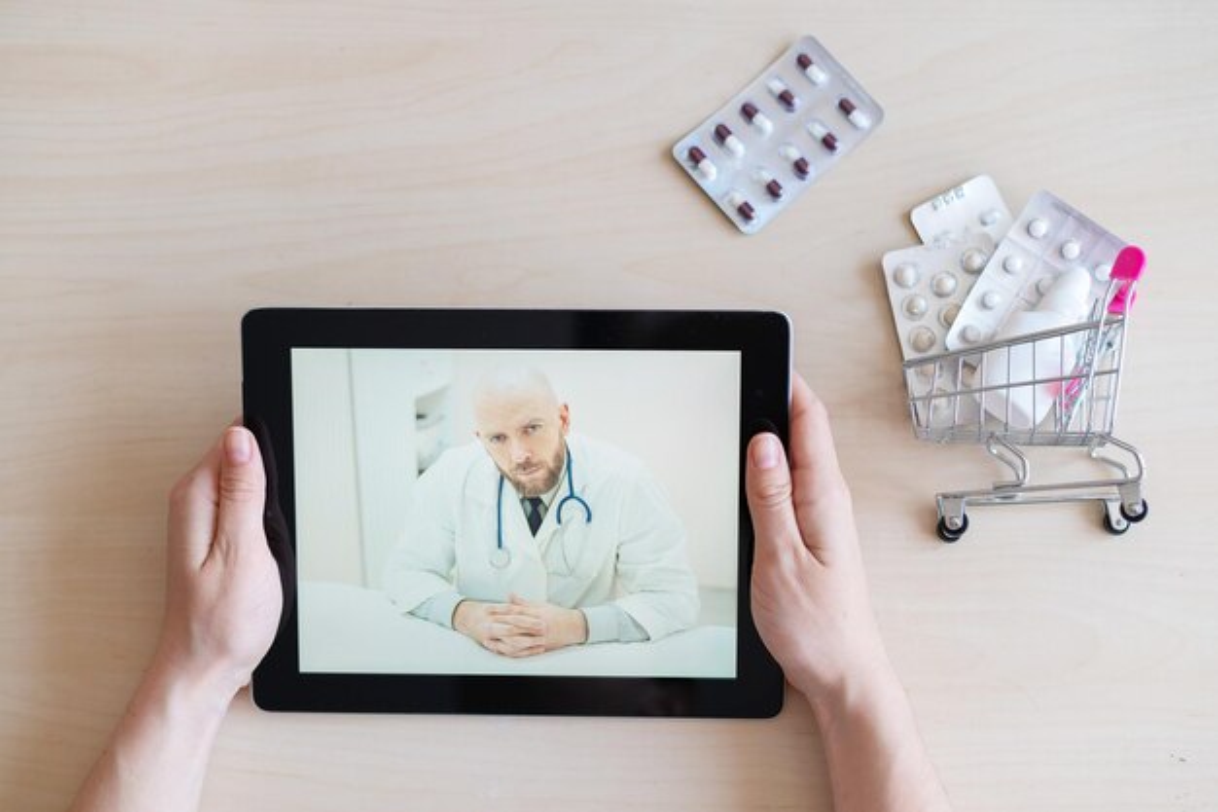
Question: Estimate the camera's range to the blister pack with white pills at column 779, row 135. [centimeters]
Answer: From the lens, the blister pack with white pills at column 779, row 135 is about 75.6 centimeters away.

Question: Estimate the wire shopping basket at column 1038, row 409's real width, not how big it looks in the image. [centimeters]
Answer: A gripper closing on the wire shopping basket at column 1038, row 409 needs an opening of about 10.7 centimeters.

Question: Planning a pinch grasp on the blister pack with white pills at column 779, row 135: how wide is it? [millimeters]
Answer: Side to side, the width of the blister pack with white pills at column 779, row 135 is about 55 millimeters.

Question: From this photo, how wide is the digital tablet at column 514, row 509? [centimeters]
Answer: The real-world width of the digital tablet at column 514, row 509 is close to 21.8 centimeters.

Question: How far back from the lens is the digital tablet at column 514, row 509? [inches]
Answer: The camera is separated from the digital tablet at column 514, row 509 by 28.3 inches.

